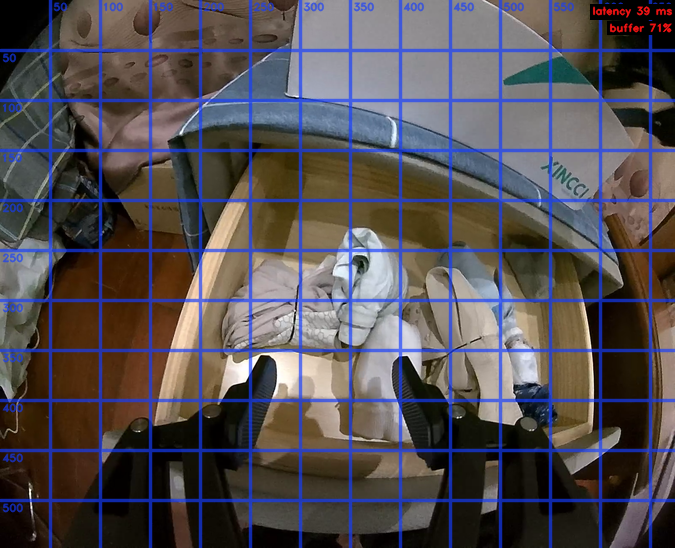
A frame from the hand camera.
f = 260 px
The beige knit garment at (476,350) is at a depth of 18.3cm.
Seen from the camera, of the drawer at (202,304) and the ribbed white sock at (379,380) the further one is the ribbed white sock.
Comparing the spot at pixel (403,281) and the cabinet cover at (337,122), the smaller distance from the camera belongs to the cabinet cover at (337,122).
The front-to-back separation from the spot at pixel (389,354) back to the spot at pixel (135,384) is 25.3cm.
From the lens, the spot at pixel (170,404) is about 11.6cm away.
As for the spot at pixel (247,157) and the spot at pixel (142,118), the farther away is the spot at pixel (142,118).
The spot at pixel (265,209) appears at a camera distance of 24.9cm.
